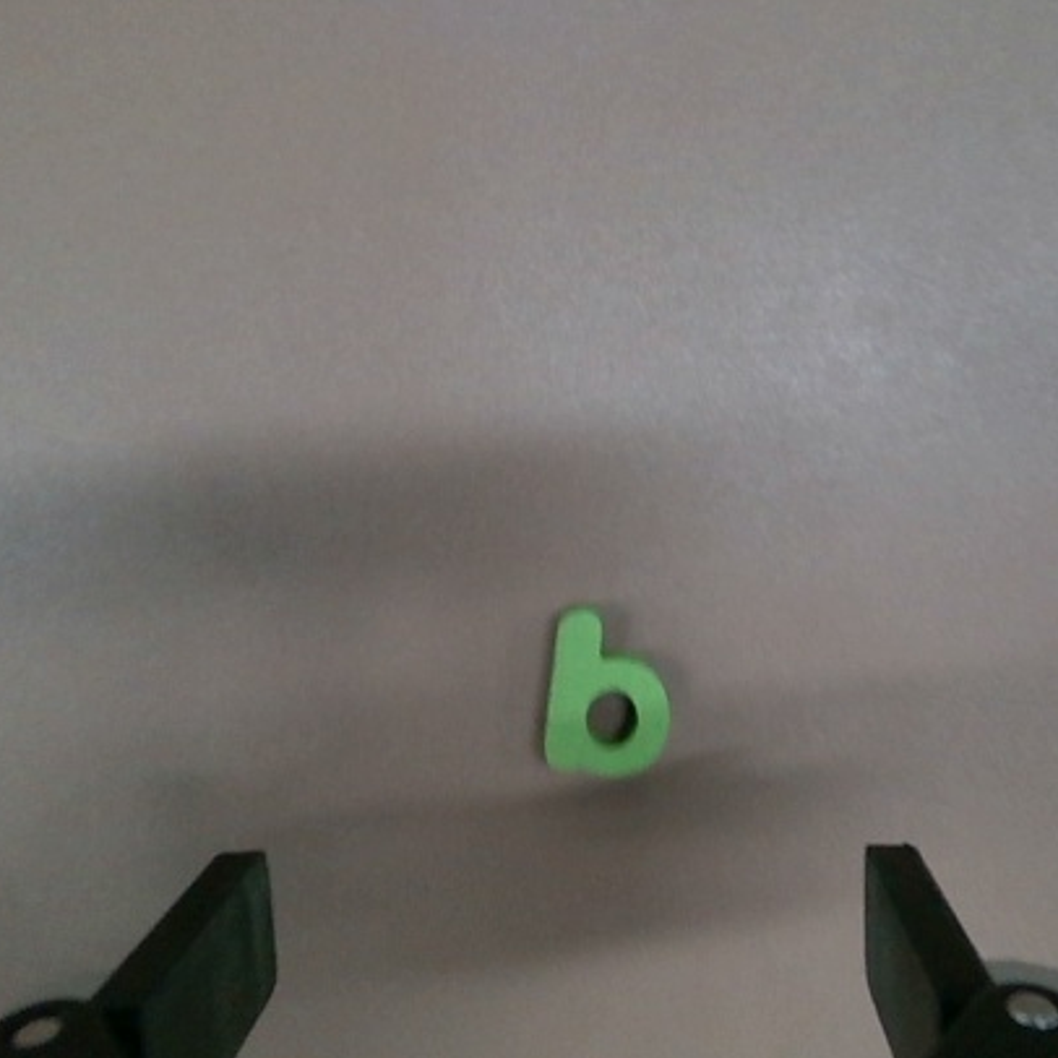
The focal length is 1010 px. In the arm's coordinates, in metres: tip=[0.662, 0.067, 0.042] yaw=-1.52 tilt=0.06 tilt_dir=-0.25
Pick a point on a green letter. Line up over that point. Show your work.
Green letter: pixel (600, 697)
Where the gripper would land: (577, 777)
Gap right in the picture ≈ 0.005 m
Gap up in the picture ≈ 0.015 m
Picture right, in the arm's axes = (cos(yaw), sin(yaw)) = (cos(-1.52), sin(-1.52)) = (0.051, -0.999)
Picture up, in the arm's axes = (-sin(yaw), cos(yaw)) = (0.999, 0.051)
Move = gap right × picture right + gap up × picture up = 0.005 × (0.051, -0.999) + 0.015 × (0.999, 0.051) = (0.015, -0.004) m
Goal = tip + move = (0.662, 0.067) + (0.015, -0.004) = (0.677, 0.063) m
Length of the move = √(0.015² + (-0.004)²) = 0.016 m
Lined up to begin with (within 0.02 m)? 0.016 < 0.02, so yes
